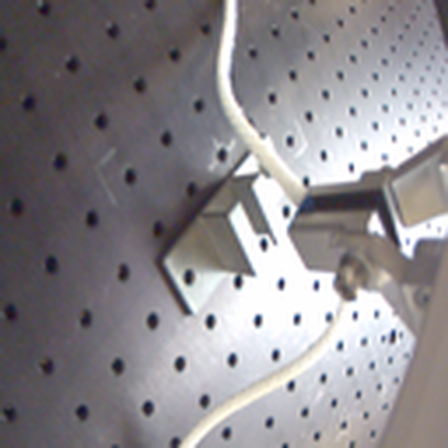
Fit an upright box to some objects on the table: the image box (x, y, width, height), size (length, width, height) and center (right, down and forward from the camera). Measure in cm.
silver metal bracket: [161, 158, 115, 154]; [7.5, 4.2, 2.9]; [0.8, 0.7, 19.2] cm

